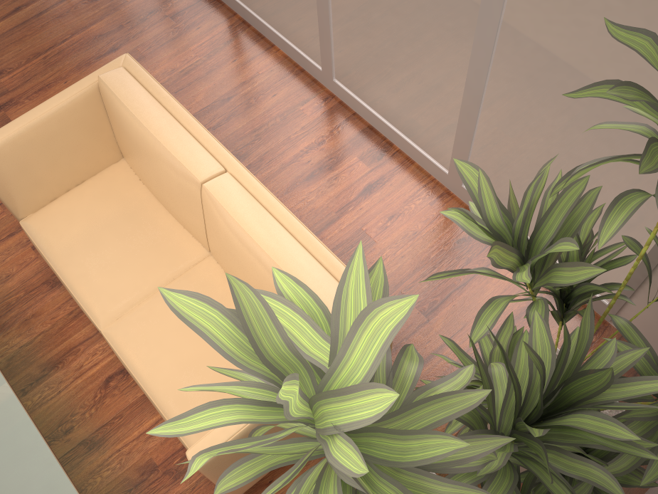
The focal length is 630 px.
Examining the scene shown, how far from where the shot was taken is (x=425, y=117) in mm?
3223

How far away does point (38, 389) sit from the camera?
2952mm

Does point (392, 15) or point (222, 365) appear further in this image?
point (392, 15)

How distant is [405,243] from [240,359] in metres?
2.36

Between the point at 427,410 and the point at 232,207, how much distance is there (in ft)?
5.18

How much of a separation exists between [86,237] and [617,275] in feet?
7.79

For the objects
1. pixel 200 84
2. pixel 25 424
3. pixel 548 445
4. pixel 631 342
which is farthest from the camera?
pixel 200 84

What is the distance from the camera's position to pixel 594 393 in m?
1.36

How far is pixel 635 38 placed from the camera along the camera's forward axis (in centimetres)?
146

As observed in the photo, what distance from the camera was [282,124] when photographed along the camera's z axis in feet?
12.3

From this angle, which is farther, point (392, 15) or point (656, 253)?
point (392, 15)

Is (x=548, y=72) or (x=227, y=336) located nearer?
(x=227, y=336)

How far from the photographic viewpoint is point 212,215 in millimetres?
2516

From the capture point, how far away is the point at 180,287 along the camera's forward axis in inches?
108

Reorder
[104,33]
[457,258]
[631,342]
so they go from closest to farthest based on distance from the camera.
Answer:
1. [631,342]
2. [457,258]
3. [104,33]

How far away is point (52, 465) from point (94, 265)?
931mm

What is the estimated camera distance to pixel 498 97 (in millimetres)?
2708

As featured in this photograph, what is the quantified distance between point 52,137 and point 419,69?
5.58 feet

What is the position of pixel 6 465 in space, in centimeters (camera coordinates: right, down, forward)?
(-118, 80, 221)

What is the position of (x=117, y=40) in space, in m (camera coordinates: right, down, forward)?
(-1.37, -1.32, 4.20)

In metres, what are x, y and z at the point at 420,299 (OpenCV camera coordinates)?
(0.45, 0.26, 3.11)

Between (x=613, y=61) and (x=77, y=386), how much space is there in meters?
2.62

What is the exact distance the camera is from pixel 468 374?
1.23m
